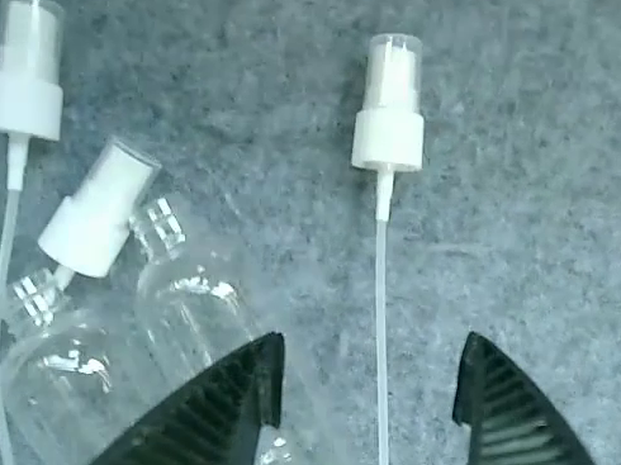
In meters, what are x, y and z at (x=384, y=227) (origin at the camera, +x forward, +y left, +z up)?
(0.203, -0.027, 0.002)

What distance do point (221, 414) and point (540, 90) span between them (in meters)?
0.168

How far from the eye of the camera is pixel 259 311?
0.671ft

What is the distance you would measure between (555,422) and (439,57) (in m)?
0.145

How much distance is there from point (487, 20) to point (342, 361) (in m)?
0.133

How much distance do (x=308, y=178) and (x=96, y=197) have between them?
70 millimetres

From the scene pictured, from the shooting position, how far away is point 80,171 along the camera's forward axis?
200mm

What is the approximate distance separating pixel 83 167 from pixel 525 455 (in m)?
0.169

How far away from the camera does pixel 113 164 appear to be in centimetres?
18.6

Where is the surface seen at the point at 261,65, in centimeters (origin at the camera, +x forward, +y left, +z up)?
(20.2, 1.7, 5.8)

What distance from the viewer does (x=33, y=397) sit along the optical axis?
20.4 cm

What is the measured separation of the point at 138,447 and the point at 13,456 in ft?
0.479

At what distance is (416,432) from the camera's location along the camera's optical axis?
0.685ft

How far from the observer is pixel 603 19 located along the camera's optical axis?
20.7 centimetres

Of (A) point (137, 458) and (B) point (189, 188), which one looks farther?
(B) point (189, 188)

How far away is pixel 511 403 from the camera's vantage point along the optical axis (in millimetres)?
101

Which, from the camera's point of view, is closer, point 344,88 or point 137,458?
point 137,458

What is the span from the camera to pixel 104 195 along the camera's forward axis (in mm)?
183

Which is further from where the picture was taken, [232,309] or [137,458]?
[232,309]

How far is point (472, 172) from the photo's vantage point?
207 millimetres

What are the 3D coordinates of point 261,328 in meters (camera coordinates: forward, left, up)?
(0.205, 0.018, -0.035)
